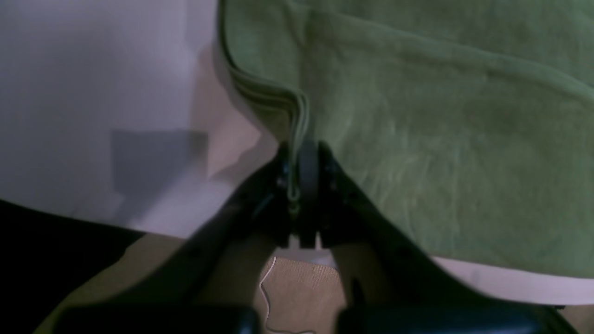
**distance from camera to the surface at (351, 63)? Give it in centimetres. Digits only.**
12.6

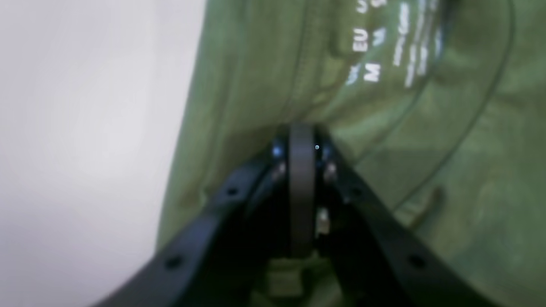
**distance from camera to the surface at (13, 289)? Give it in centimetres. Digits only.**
11.5

